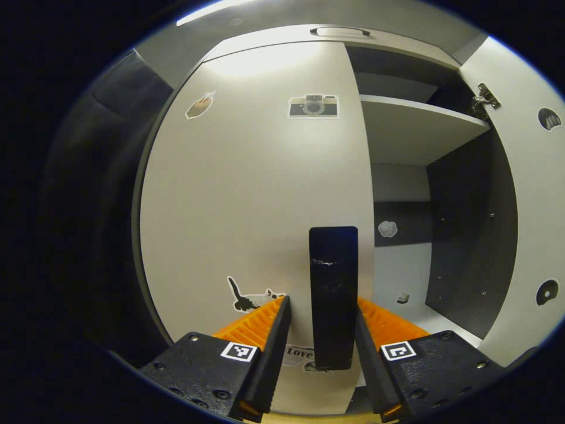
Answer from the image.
the spot at (244, 259) observed depth (meters): 0.151
distance the spot at (301, 75) to the spot at (292, 346) (meters): 0.326
the spot at (311, 91) range from camera (meters): 0.157
